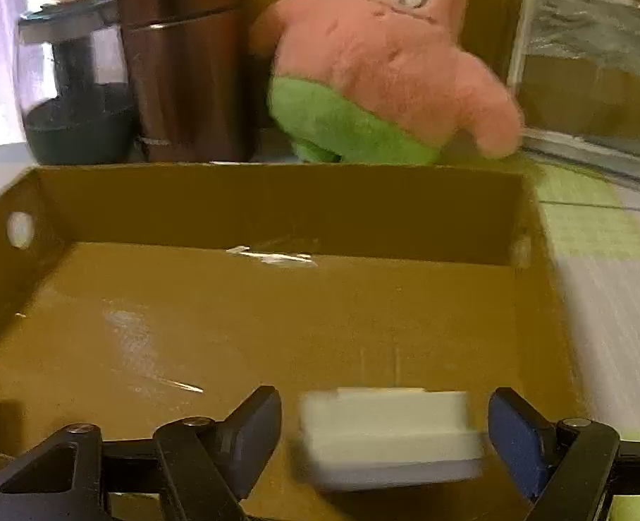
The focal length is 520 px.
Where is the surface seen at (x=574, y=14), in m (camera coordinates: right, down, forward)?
(0.212, -0.215, 0.382)

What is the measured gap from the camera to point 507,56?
1.398ft

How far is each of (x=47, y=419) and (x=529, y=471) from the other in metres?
0.236

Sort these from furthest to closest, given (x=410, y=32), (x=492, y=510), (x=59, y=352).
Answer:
(x=410, y=32), (x=59, y=352), (x=492, y=510)

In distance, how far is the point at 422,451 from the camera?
12.6 centimetres

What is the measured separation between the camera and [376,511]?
193mm

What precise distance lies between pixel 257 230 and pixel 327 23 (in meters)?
0.168

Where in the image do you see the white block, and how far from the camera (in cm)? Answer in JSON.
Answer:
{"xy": [391, 443], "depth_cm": 12.7}

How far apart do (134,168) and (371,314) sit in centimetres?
17.9

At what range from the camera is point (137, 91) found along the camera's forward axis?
422 millimetres

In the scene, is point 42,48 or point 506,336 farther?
point 42,48

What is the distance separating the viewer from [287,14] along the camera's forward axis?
415 mm

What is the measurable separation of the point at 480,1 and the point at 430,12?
9.8 centimetres

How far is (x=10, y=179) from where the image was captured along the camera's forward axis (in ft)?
1.583

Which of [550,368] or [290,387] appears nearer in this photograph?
[550,368]

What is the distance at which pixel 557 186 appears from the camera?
40.2cm

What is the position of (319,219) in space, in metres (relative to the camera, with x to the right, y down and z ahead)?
(0.000, -0.025, 0.322)

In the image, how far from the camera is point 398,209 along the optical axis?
308mm
